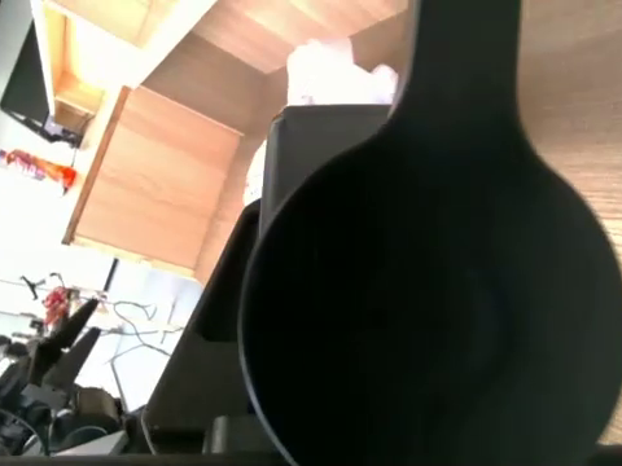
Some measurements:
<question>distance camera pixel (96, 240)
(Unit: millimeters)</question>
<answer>813 millimeters</answer>
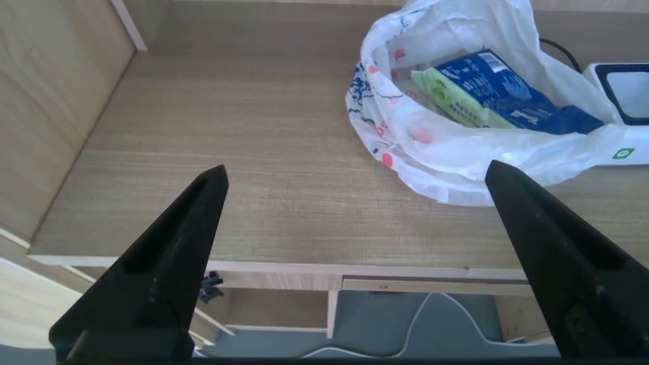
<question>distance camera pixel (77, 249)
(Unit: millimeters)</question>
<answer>333 millimeters</answer>
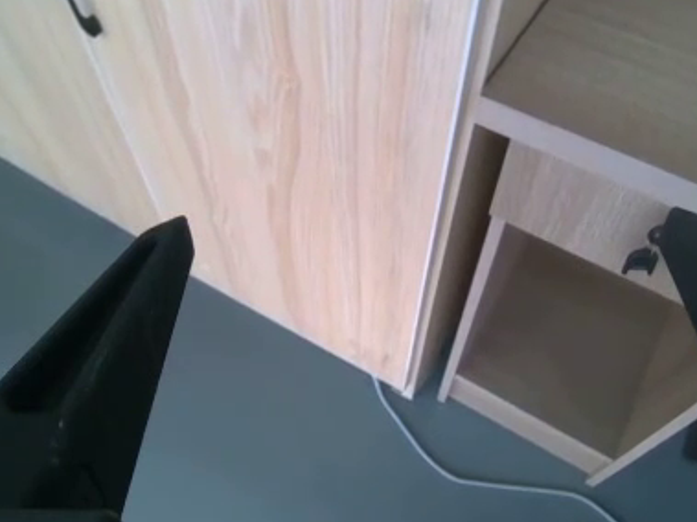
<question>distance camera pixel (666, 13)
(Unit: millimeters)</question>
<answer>499 millimeters</answer>
